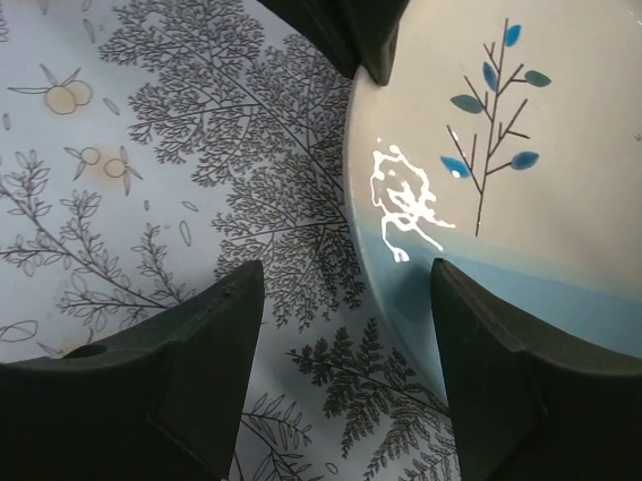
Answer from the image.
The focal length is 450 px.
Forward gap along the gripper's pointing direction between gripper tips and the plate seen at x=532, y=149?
58 millimetres
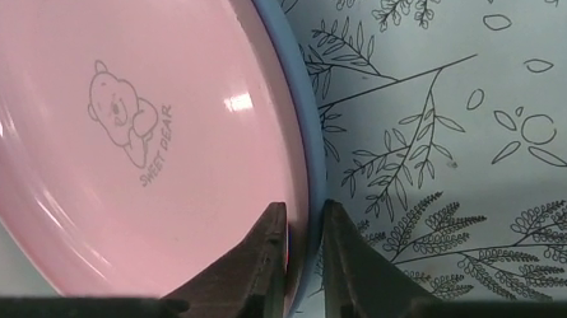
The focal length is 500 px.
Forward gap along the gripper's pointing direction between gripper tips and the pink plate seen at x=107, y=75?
53 millimetres
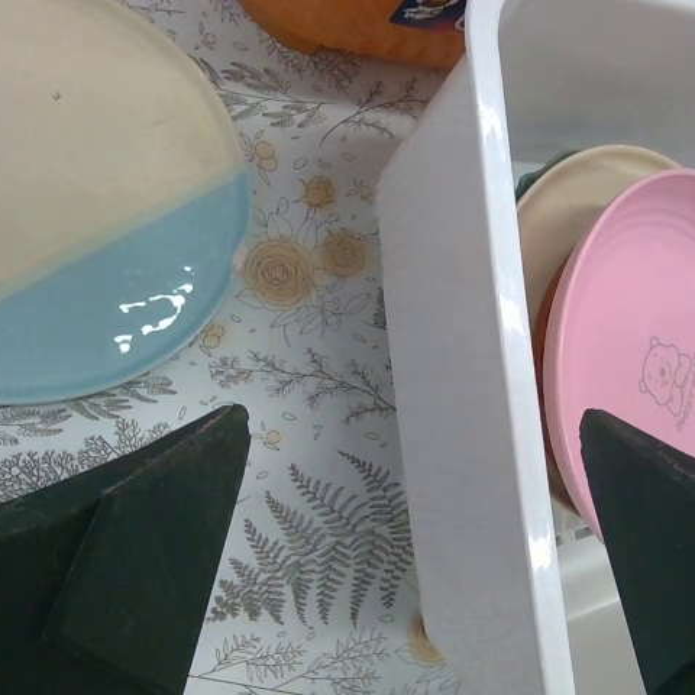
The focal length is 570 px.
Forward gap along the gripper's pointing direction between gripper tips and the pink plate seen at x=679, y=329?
116 millimetres
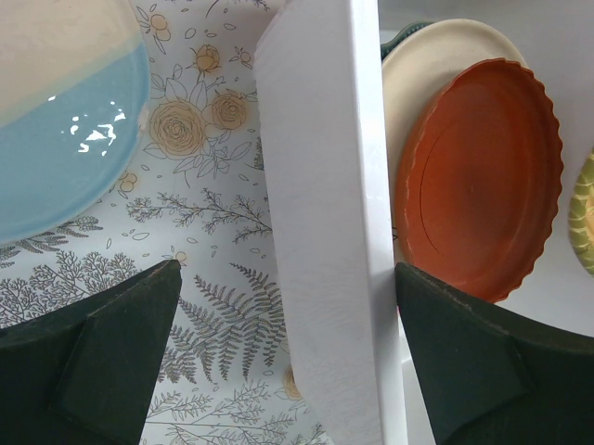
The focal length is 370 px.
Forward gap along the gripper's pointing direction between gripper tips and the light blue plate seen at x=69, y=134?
109 millimetres
